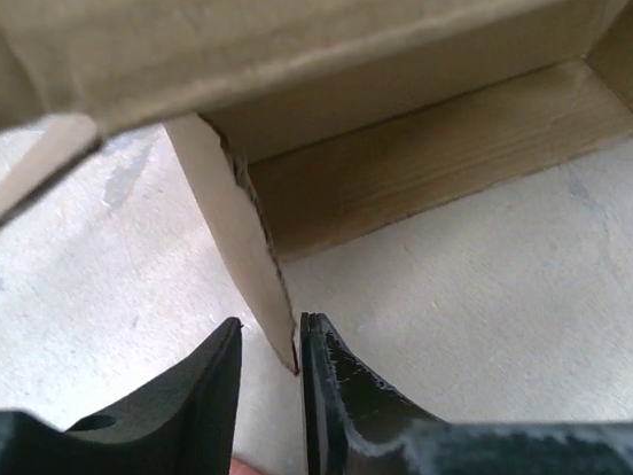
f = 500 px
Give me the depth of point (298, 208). Approximately 20 cm.
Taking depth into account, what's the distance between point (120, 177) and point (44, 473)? Approximately 19 cm.
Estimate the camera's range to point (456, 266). Approximately 19 cm.
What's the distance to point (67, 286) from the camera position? Approximately 19 cm.
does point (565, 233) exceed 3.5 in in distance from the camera Yep.
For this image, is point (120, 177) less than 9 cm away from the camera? Nope.
